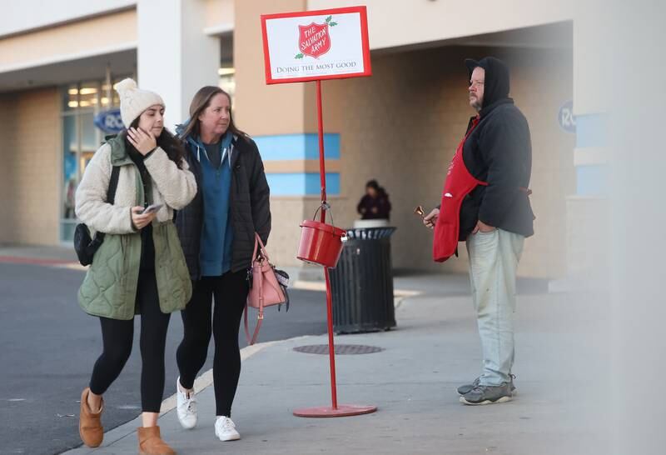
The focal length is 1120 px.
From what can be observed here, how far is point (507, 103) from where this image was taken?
6797mm

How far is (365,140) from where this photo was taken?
66.4ft

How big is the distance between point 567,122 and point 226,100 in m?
7.43

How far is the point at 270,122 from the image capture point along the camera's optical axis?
62.8 feet

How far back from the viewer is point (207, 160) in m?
6.13

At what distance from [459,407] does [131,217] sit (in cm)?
244

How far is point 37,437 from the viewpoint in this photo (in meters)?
6.41

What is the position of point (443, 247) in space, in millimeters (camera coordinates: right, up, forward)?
(672, -119, 6801)

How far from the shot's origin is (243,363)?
895 centimetres

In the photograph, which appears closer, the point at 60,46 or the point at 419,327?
the point at 419,327

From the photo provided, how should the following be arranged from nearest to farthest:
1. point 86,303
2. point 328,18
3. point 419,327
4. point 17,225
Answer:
point 86,303, point 328,18, point 419,327, point 17,225

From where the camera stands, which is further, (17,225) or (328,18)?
(17,225)

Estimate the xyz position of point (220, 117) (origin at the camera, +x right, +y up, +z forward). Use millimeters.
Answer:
(-615, 602, 6086)

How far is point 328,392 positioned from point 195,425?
1342 millimetres

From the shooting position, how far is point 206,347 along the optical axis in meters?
6.40

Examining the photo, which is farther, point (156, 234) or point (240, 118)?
point (240, 118)

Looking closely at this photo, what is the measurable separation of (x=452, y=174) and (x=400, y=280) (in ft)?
39.4

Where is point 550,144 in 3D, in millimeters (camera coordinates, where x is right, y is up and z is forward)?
(3610, 1374, 18500)

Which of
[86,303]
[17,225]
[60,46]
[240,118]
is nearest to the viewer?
[86,303]

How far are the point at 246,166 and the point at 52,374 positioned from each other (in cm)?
347

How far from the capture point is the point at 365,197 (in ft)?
63.1

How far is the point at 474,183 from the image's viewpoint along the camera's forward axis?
677 centimetres

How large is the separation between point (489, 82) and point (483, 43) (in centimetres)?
1075
